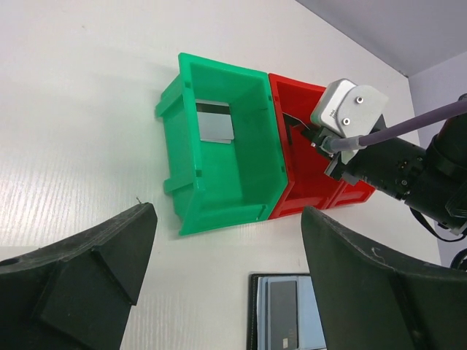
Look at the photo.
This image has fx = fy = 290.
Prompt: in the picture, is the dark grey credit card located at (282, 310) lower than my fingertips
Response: Yep.

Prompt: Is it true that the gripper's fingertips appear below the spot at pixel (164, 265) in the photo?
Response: Nope.

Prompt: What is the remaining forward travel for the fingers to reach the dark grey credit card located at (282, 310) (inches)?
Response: 0.7in.

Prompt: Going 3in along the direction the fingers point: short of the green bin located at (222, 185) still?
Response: Yep.

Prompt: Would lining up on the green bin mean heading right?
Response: Nope.

